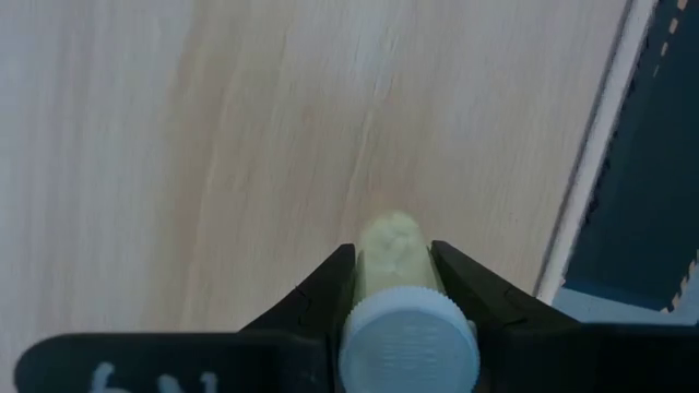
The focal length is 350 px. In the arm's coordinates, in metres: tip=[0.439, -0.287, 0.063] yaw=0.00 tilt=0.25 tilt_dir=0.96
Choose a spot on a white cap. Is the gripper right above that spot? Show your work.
White cap: pixel (410, 338)
Where the gripper would land: (376, 242)
Offset right in the image ≈ -0.009 m, ignoring height (the point only appears right of the landing spot because of the viewpoint)
Offset up in the image ≈ 0.003 m
Image right, in the arm's axes = (cos(yaw), sin(yaw)) = (cos(0.00), sin(0.00)) = (1.000, 0.000)
Image up, in the arm's axes = (-sin(yaw), cos(yaw)) = (0.000, 1.000)
Move = offset right · image right + offset up · image up = -0.009 · (1.000, 0.000) + 0.003 · (0.000, 1.000) = (-0.009, 0.003) m
New position = tip + move = (0.439, -0.287) + (-0.009, 0.003) = (0.430, -0.284) m
Distance to move = √((-0.009)² + 0.003²) = 0.009 m
Lined up (within 0.02 m)? 0.009 < 0.02, so yes
